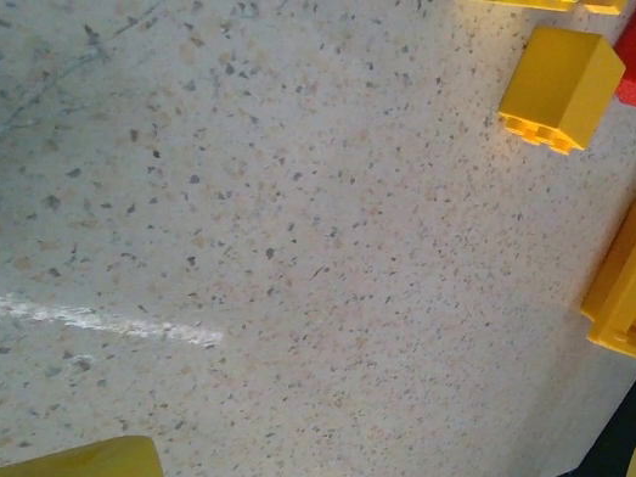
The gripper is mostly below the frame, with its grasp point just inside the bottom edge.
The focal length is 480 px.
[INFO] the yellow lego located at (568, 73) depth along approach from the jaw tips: 0.14m
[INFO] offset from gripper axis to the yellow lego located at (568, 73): right: 0.07m, then up: 0.06m
